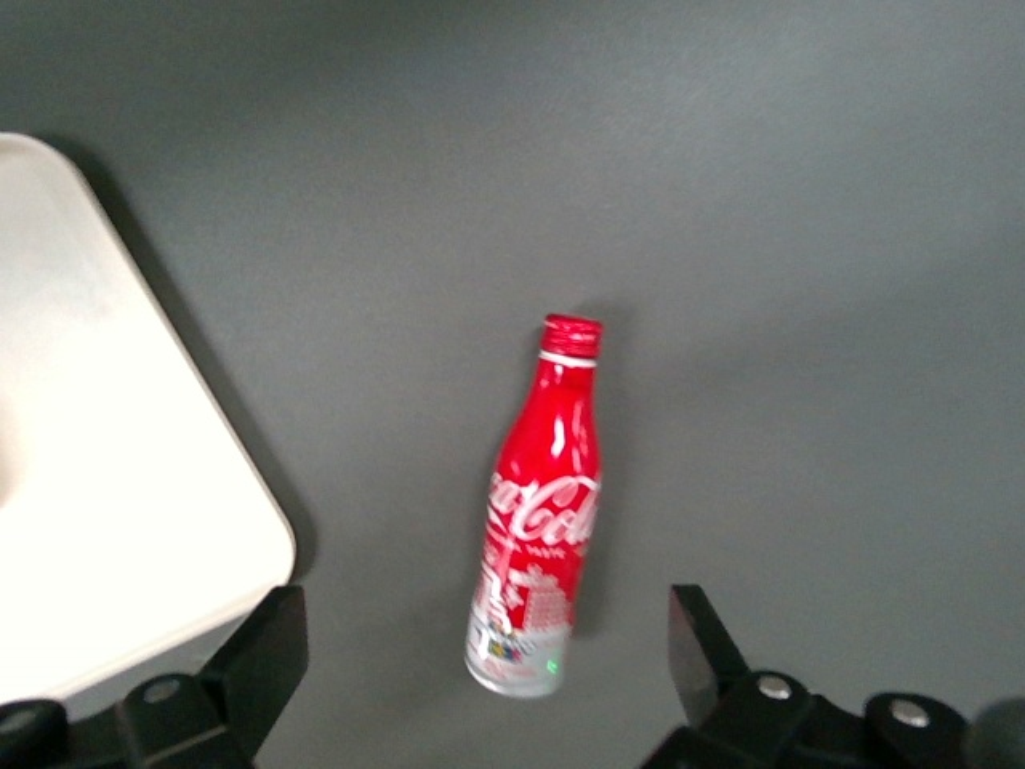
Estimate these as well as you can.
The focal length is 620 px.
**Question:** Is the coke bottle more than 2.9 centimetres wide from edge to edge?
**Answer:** Yes.

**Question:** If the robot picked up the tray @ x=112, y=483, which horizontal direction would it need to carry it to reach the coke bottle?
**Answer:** right

